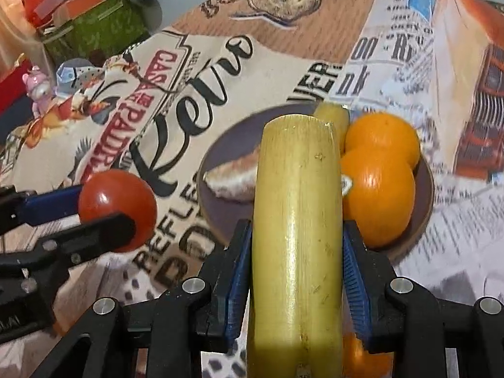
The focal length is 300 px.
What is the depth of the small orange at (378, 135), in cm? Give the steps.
Real size ~ 6.0 cm
Opposite edges: (348, 127), (420, 146)
Size in the image = sqrt((420 - 348)**2 + (146 - 127)**2) = 74 px
Distance from the camera = focal length * real size / size in the image = 300 * 6.0 / 74 = 24.3 cm
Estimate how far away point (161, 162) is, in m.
0.29
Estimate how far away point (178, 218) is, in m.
0.24
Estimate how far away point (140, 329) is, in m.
0.06
